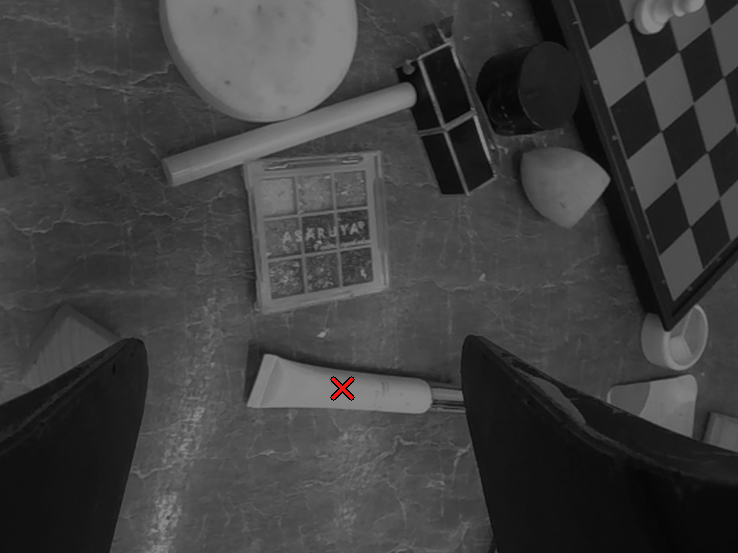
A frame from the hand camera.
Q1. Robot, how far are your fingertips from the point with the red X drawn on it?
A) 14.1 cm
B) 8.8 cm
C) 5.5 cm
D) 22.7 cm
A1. A)

